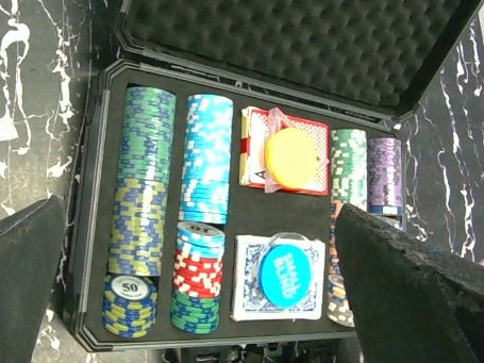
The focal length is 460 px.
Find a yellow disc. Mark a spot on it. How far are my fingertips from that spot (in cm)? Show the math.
Where the fingertips would meet: at (194, 209), depth ≈ 14.9 cm
Yellow disc: at (290, 145), depth ≈ 38.0 cm
Forward = object depth - fingertip depth = 38.0 - 14.9 = 23.1 cm
Right of the fingertips ≈ 7.5 cm
Down from the fingertips ≈ -2.5 cm
Total distance = √(forward² + right² + down²) = √(23.1² + 7.5² + (-2.5)²) = 24.4 cm
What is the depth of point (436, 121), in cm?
60.7
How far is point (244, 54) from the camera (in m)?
0.399
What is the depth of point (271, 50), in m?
0.407
